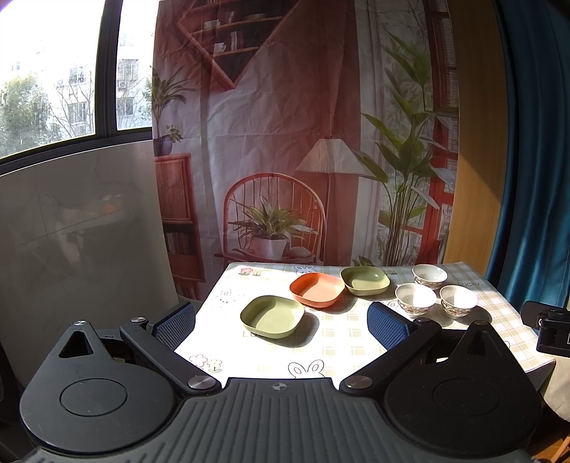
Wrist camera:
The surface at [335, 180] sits 856 mm from the camera.
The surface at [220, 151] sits 901 mm from the camera.
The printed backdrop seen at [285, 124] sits 820 mm from the camera.
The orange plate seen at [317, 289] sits 748 mm from the camera.
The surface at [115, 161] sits 959 mm from the camera.
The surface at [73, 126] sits 868 mm from the camera.
